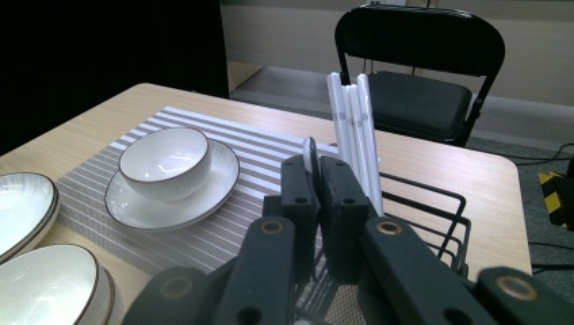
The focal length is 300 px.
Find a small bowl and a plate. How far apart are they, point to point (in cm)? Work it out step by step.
Small bowl: at (165, 160), depth: about 42.0 cm
Plate: at (142, 213), depth: about 38.9 cm
Gap in the image plane: about 7.3 cm
Depth gap = 42.0 - 38.9 = 3.1 cm
Straight-line distance = sqrt(gap in the image plane^2 + depth gap^2) = sqrt(7.3^2 + 3.1^2) = 7.9 cm
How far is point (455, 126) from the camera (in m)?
0.908
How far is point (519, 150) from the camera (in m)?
1.453
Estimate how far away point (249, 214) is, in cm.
38.8
